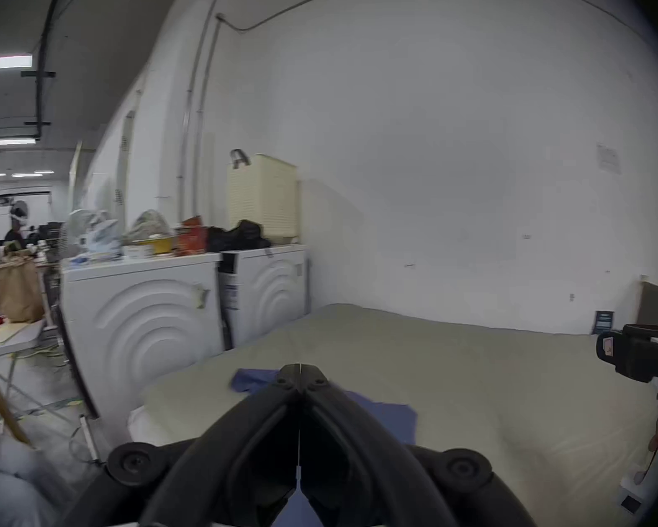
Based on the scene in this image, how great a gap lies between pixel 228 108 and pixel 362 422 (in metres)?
2.333

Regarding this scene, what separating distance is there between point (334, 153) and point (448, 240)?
33.26 inches

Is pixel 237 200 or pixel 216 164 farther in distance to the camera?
pixel 216 164

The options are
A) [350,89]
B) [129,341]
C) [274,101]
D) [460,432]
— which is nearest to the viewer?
[460,432]

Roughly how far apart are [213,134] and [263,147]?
0.496 meters

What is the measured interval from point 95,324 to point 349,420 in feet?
2.452

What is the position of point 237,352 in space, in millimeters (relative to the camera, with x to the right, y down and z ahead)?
(-317, 314, 751)

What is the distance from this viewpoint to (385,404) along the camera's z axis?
0.521m

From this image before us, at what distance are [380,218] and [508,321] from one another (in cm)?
91.7

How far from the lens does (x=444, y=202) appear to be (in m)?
1.147

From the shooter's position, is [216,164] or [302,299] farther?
[216,164]

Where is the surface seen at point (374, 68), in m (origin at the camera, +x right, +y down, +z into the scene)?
(0.330, -1.250, 1.186)

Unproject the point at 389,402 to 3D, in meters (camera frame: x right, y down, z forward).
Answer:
(0.163, 0.353, 0.533)

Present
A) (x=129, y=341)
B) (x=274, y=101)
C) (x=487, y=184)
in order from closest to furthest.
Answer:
(x=129, y=341), (x=487, y=184), (x=274, y=101)

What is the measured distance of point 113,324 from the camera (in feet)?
1.556

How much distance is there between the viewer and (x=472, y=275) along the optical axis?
1112 millimetres

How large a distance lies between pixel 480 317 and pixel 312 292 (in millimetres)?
1040

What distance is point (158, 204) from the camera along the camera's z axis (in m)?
1.319

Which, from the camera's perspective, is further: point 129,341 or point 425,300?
point 425,300

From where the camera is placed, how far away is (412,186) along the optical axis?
1.212 metres

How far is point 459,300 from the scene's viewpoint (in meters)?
1.152

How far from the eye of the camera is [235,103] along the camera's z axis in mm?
1670

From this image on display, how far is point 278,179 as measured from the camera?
1.256m
